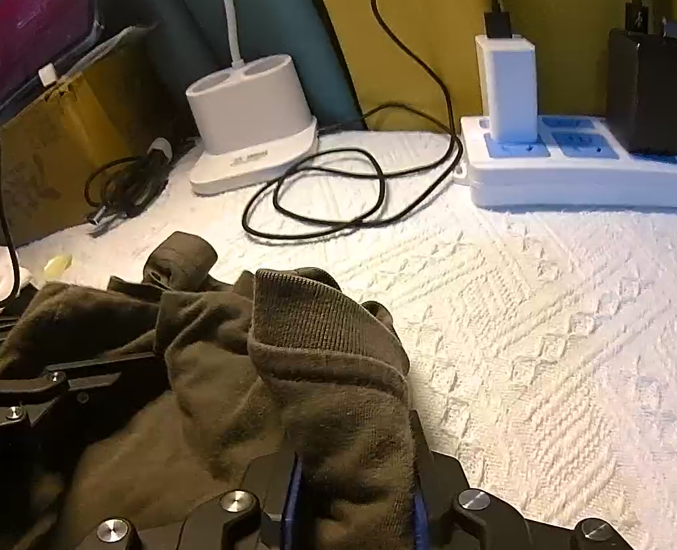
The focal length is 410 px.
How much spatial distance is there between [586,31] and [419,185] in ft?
0.493

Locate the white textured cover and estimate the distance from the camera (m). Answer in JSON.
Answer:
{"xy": [620, 365], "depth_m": 0.124}

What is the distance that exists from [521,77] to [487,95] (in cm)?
2.5

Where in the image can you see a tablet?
(28, 29)

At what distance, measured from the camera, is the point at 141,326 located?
0.167m

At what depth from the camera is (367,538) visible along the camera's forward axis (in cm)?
7.4

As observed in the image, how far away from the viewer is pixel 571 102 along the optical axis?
0.713 ft

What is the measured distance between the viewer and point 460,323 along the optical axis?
160 mm

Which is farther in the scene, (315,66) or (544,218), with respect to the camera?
(315,66)

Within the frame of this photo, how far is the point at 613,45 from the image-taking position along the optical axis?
0.160m

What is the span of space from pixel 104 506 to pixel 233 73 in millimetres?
309

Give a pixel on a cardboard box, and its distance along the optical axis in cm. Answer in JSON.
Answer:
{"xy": [48, 154], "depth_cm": 28.0}

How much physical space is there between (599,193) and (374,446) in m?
0.186

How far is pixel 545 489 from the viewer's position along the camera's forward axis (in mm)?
103

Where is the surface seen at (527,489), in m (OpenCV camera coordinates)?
(0.060, 0.066, 0.105)

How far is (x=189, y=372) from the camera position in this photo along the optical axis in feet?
0.465

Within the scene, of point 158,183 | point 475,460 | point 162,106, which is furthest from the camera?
point 162,106

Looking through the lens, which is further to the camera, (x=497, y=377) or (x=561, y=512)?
(x=497, y=377)

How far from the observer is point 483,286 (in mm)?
171

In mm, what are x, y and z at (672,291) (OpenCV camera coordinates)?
(151, 2, 139)
